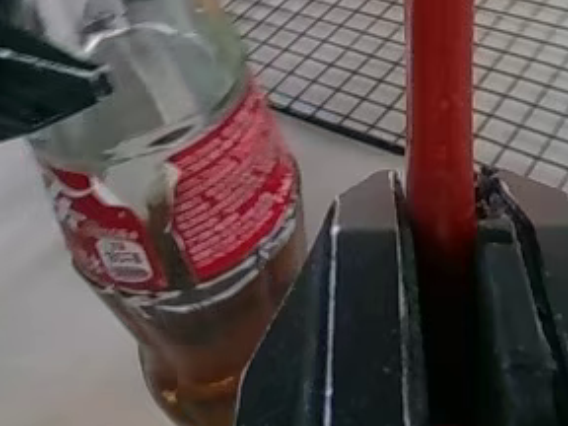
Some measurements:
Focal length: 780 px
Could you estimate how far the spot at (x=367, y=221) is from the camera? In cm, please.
8.0 centimetres from the camera.
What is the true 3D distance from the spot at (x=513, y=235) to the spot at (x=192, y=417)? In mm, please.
Approximately 153 millimetres.
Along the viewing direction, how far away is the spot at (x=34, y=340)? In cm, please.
Approximately 26.7 centimetres.
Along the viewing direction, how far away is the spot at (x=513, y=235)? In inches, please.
That's 3.0 inches.
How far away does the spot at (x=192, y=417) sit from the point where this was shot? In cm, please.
21.3 centimetres or so.
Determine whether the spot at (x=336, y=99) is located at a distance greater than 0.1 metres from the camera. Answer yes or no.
Yes
